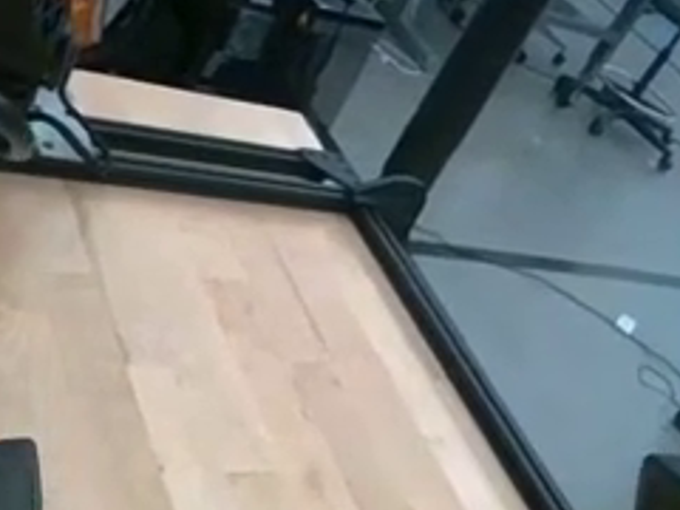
How far is the surface at (109,417) from me, looking through this camera in meters? Number only. 0.59
How far into the scene is the surface at (55,55), counting from the camera in meters? Number only. 0.69
camera to the surface at (661,287) distance pls
Answer in meters. Number only. 3.56
For this image, determine the depth of the surface at (593,94). Answer in meters. Number only. 4.69
